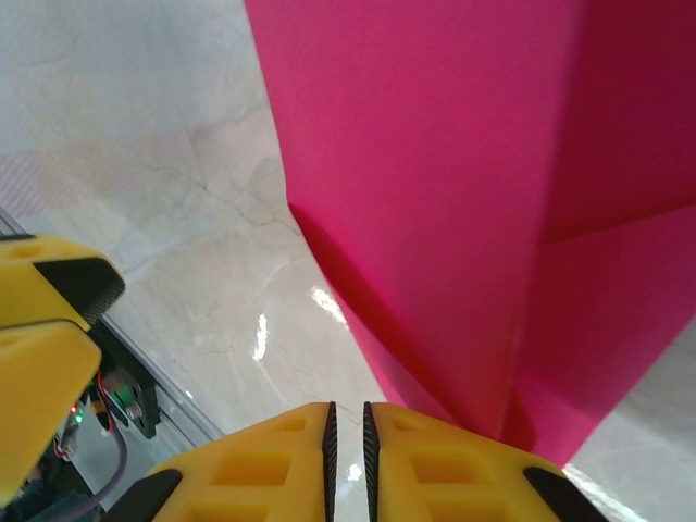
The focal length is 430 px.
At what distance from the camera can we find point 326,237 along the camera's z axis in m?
0.126

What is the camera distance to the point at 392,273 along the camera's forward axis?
0.112 m

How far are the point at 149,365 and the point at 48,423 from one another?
0.198 meters

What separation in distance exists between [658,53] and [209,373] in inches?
8.76

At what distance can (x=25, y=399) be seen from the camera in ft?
0.330

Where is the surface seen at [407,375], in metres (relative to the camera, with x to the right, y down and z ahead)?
(0.018, 0.032, 0.121)

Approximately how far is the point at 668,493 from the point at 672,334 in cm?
4.0

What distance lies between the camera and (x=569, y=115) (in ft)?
0.233

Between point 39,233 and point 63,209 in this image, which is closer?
point 63,209

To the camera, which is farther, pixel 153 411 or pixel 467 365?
pixel 153 411

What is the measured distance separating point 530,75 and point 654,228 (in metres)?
0.033

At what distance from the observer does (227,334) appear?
7.75 inches

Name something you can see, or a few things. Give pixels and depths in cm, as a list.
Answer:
- paper (435, 185): 9.4 cm

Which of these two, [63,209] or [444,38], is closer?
[444,38]

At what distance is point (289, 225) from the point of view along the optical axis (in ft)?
0.458

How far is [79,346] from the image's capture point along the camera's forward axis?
0.367 feet

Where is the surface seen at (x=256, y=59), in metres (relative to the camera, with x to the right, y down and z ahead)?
(-0.025, -0.059, 0.122)

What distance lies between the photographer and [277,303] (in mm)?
161
